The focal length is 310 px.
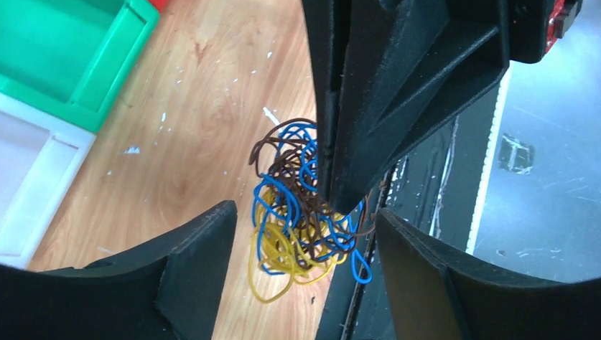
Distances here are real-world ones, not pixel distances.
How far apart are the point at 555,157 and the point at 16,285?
54.1cm

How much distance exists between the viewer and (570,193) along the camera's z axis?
417 mm

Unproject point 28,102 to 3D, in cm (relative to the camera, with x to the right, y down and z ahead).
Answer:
(-18.7, -4.6, 21.4)

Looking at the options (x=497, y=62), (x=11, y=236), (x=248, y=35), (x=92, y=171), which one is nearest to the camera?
(x=497, y=62)

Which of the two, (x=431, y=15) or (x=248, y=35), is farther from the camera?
(x=248, y=35)

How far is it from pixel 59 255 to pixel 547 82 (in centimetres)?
61.0

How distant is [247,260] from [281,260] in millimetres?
134

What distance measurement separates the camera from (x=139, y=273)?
2.69 inches

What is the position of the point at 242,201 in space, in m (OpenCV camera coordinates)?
(-0.058, 0.032, 0.311)

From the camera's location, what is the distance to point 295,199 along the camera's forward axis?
0.165 m

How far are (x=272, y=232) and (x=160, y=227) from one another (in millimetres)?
163

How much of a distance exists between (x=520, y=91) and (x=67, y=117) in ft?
1.675

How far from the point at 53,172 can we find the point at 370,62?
0.264 m

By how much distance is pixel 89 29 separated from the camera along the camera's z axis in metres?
0.288

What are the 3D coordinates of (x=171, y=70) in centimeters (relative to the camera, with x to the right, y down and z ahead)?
(-12.6, -9.7, 30.5)

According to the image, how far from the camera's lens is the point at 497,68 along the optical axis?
0.349ft

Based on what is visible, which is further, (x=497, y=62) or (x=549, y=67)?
(x=549, y=67)

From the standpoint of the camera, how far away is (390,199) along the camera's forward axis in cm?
35.3

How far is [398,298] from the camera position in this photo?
11.1 centimetres

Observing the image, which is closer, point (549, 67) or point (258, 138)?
point (258, 138)

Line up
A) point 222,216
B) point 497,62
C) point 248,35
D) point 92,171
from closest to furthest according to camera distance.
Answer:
point 497,62 < point 222,216 < point 92,171 < point 248,35

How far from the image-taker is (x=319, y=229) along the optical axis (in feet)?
0.535

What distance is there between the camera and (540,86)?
0.421 metres
